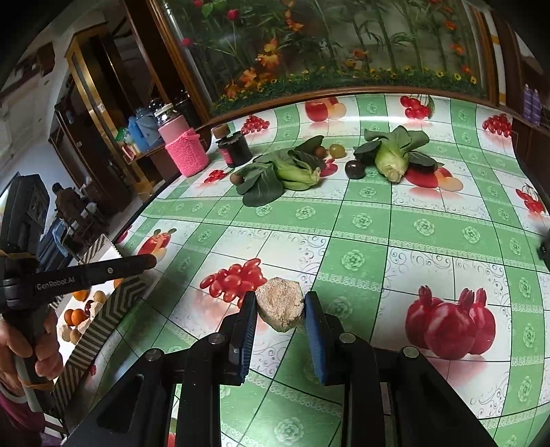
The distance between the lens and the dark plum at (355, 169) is 25.6 centimetres.
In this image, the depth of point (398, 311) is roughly 14.0 centimetres.
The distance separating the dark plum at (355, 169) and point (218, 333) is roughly 25.7 centimetres.
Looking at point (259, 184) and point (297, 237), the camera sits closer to point (297, 237).
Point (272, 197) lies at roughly 28.5 centimetres from the camera.
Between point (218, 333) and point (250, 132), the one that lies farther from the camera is point (250, 132).
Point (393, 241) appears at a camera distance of 18.3 centimetres.
